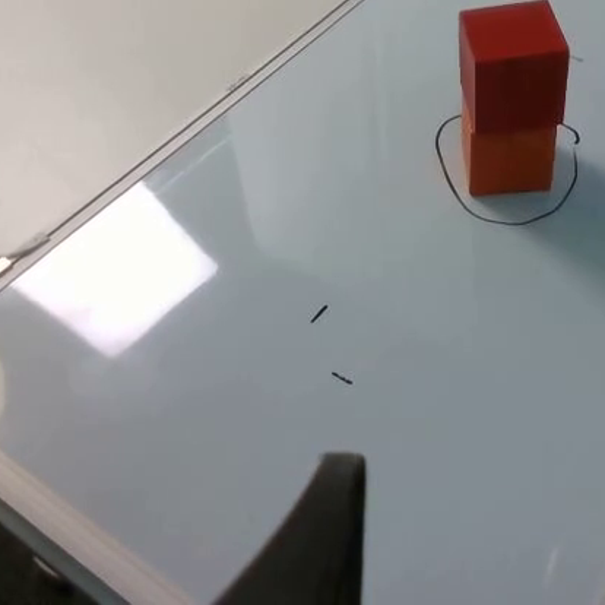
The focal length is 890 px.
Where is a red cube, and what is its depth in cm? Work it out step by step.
Position in the image: (513, 46)
Endpoints: (511, 5), (519, 129)
Span in pixels = √((519 - 511)² + (129 - 5)²) = 124 px
Actual span ≈ 6.6 cm
Depth = focal length · actual span / span in pixels = 890 · 6.6 / 124 = 47.4 cm
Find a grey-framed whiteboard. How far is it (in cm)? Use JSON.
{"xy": [534, 382], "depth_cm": 45.0}
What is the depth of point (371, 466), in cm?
42.4
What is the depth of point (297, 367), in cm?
46.4
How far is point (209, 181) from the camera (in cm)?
56.6
